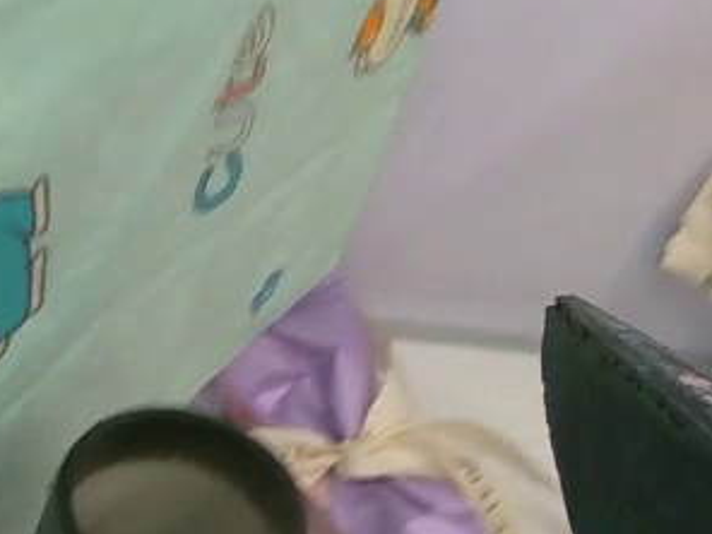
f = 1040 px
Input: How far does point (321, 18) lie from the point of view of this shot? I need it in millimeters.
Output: Around 384 mm.
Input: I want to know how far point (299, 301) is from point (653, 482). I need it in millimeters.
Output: I'd say 479 mm.
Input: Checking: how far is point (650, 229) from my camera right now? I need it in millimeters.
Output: 685 mm from the camera.
